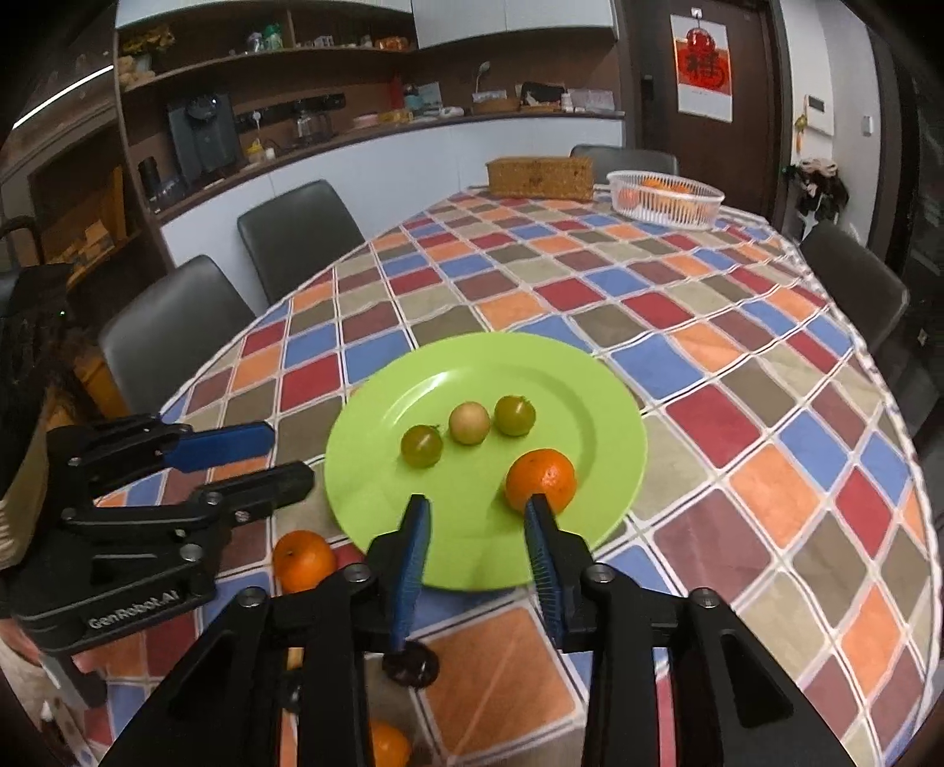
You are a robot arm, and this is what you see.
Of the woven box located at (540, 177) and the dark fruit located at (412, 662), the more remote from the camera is the woven box.
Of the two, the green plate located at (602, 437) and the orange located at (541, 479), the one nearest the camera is the orange.
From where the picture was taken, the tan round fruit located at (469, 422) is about 24.2 centimeters away.
